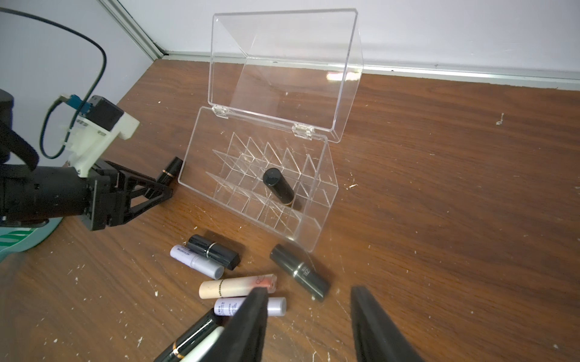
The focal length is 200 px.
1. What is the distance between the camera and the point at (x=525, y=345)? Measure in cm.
17.1 centimeters or so.
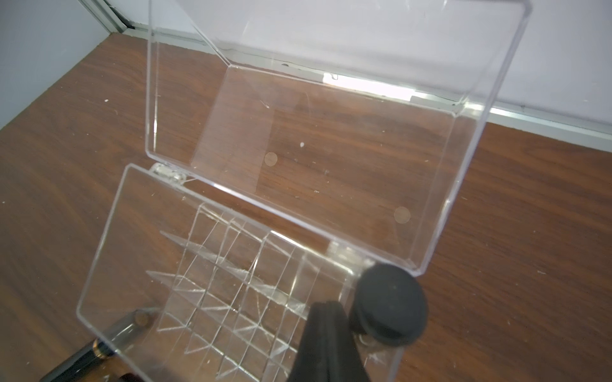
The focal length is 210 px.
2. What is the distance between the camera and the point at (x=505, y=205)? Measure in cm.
19.1 centimeters or so.
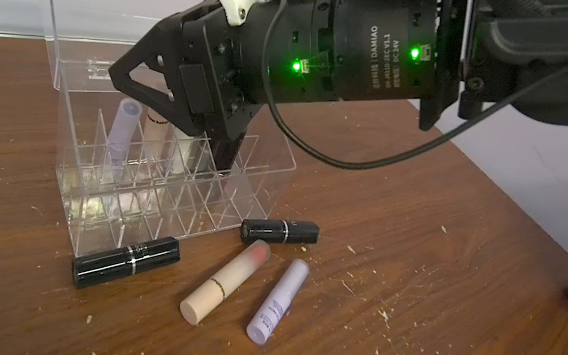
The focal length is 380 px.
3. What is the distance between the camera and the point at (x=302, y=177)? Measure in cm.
45.7 centimeters or so.
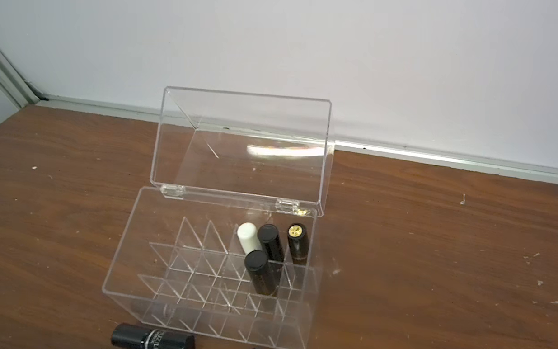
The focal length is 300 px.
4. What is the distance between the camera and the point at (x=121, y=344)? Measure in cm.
32.1 centimeters or so.
